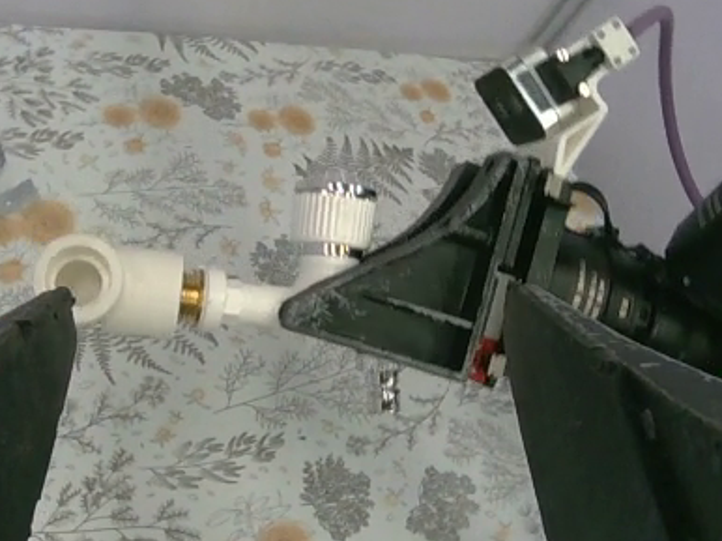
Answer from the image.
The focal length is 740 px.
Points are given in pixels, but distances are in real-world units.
Question: Judging from the image, how far is the point at (268, 321) from the point at (285, 485)?
Answer: 27.5 cm

Question: Estimate the camera's range to the point at (141, 43).
Answer: 73.2 cm

Question: Say whether the point at (285, 485) sits closer to the lens than the point at (268, 321) does. Yes or no?
Answer: no

Question: The point at (593, 259) is how far from the point at (337, 504)?
Answer: 31.8 cm

Question: I'd like to know the distance between the point at (141, 43) and the point at (556, 283).
Answer: 56.9 cm

